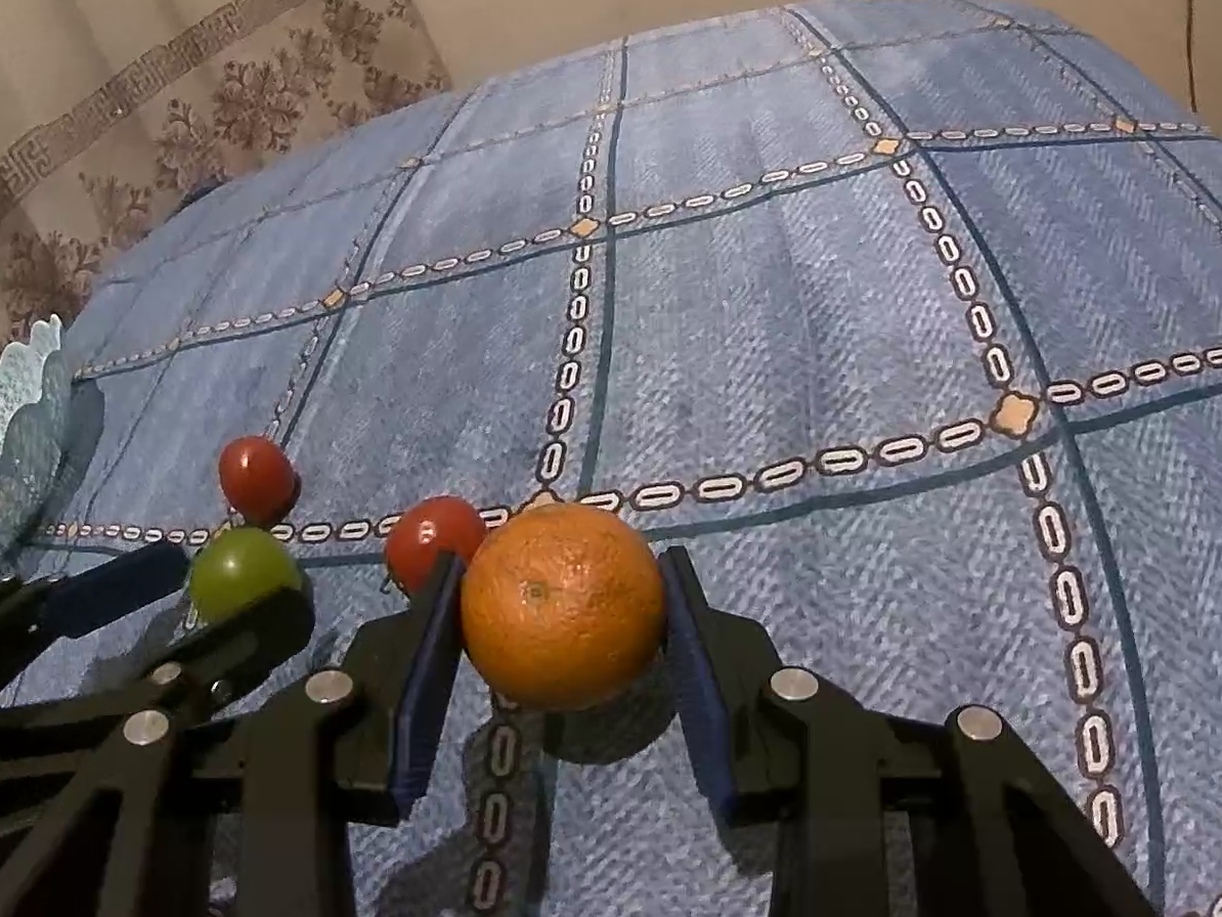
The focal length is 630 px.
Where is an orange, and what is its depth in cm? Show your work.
Pixel: (564, 591)
Opposite edges: (462, 611), (662, 602)
Size in pixels = √((662 - 462)² + (611 - 602)²) = 200 px
Physical size ≈ 3.5 cm
Distance from the camera = focal length · physical size / size in pixels = 630 · 3.5 / 200 = 11.0 cm
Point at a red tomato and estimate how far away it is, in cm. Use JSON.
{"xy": [257, 475], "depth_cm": 19.2}
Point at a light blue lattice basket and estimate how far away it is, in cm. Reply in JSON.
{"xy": [24, 429], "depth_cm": 23.1}
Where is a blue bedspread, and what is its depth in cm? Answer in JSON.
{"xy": [985, 383], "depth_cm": 13.6}
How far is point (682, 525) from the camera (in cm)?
15.0
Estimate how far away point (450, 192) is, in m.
0.316
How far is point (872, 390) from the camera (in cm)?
15.1
